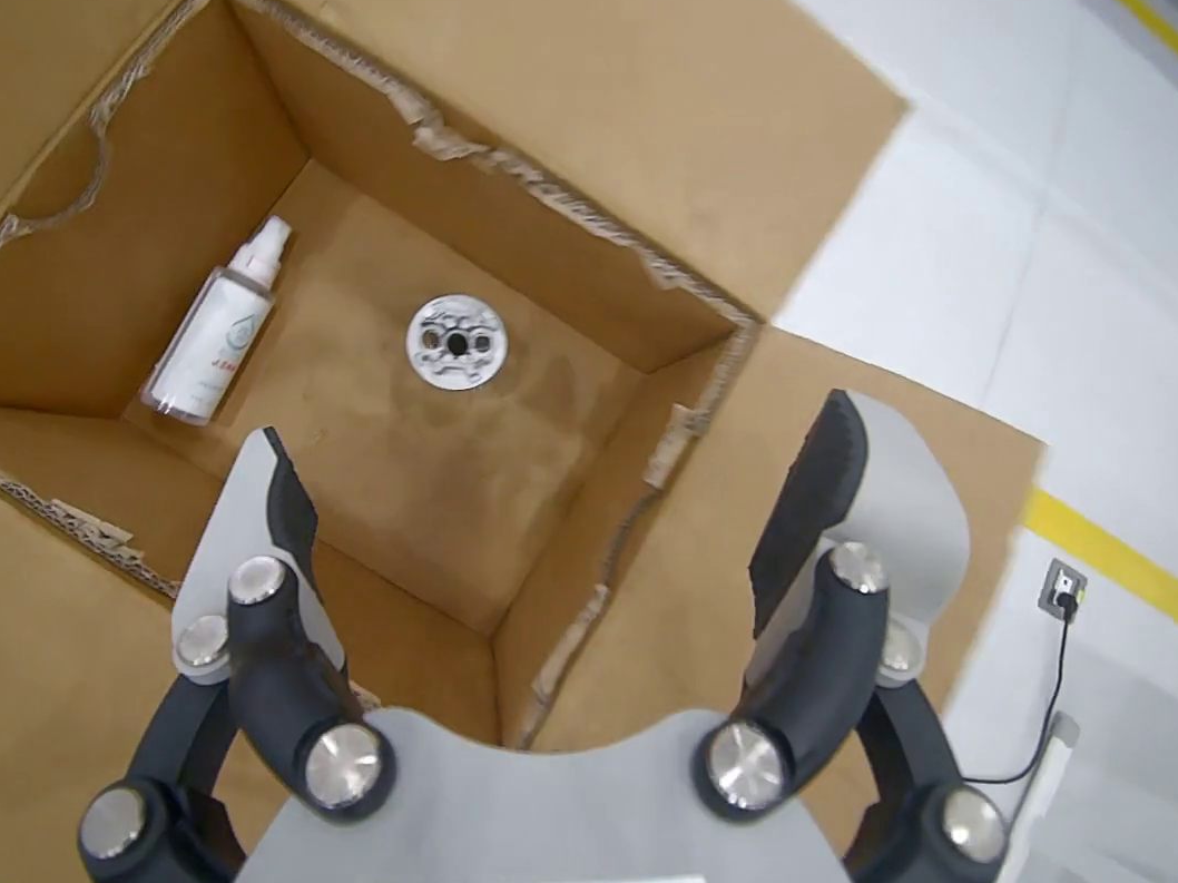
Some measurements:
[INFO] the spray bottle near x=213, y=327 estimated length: 5.4 inches.
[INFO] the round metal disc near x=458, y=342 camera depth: 13.1 inches.
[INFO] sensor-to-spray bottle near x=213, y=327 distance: 12.6 inches.
